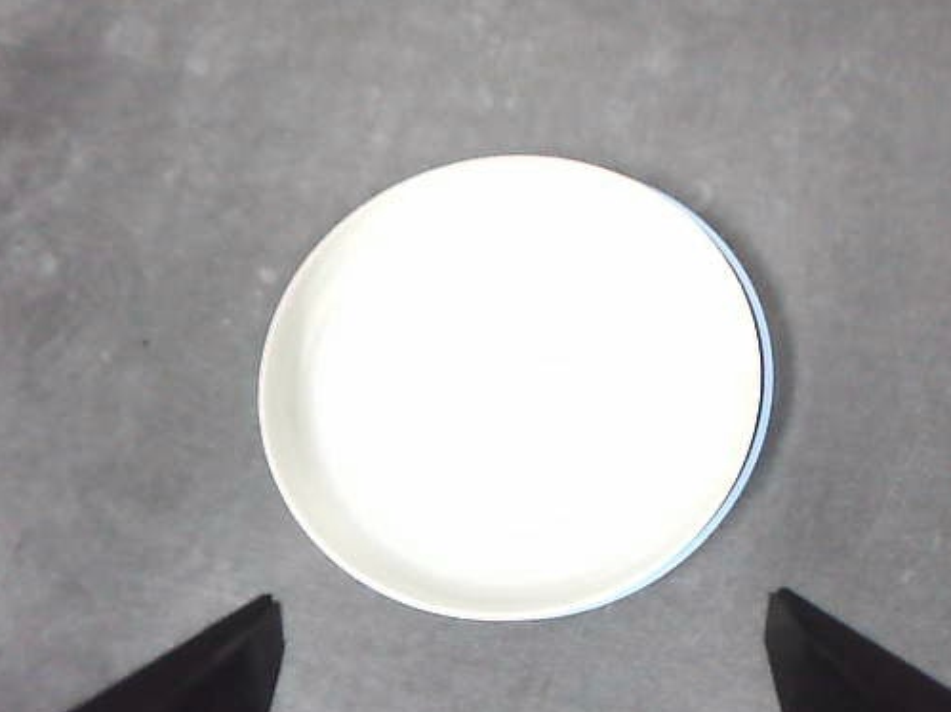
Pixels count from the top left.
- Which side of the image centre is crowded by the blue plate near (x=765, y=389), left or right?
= right
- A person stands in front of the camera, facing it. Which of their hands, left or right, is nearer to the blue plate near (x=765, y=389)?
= left
